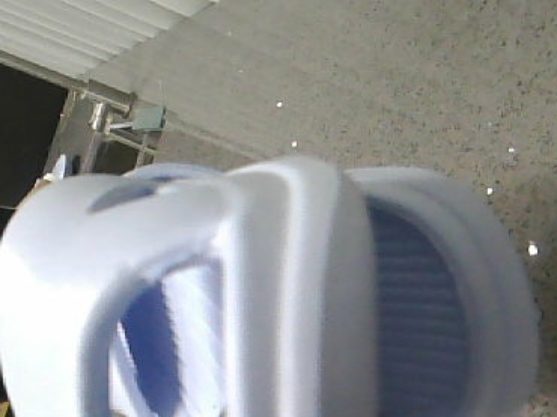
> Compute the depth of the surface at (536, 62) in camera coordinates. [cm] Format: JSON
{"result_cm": 46.2}
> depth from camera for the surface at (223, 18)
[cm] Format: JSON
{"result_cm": 110.3}
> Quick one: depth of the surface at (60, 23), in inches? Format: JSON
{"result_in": 57.7}
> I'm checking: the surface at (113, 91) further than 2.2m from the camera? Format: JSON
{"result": false}
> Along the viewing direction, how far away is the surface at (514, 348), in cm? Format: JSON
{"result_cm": 15.1}
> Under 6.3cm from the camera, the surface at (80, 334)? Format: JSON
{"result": false}
